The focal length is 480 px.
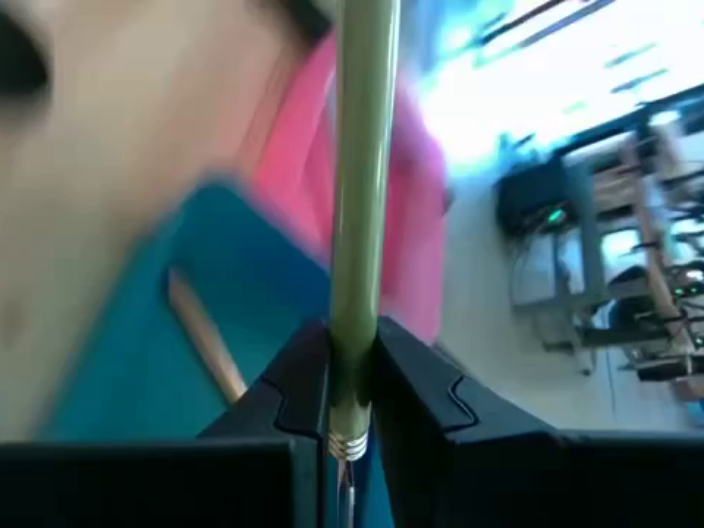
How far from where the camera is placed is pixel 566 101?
12.816ft

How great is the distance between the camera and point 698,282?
2930mm

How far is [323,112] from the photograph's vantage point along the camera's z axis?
46.1 centimetres

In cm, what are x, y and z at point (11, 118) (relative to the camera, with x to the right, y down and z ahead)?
(-17.9, -7.7, 23.4)

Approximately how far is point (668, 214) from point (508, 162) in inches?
44.43

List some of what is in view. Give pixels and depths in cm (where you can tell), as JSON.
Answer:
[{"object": "olive-green handle", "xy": [364, 206], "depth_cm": 8.5}, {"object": "metal ring", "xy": [343, 445]}]

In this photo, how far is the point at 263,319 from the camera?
0.345 metres

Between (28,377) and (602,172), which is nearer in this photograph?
(28,377)

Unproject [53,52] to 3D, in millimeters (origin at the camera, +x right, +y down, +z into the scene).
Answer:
(-174, -123, 261)

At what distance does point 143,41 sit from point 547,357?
3.593 meters

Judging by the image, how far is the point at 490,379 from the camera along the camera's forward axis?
103.93 inches

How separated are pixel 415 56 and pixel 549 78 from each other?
162.4 cm

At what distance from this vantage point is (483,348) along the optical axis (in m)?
2.656

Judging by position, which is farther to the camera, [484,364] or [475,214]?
[475,214]

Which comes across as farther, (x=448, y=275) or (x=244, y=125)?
(x=448, y=275)

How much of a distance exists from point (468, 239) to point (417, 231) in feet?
8.040

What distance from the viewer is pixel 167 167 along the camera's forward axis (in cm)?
30.8

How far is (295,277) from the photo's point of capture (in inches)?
13.15
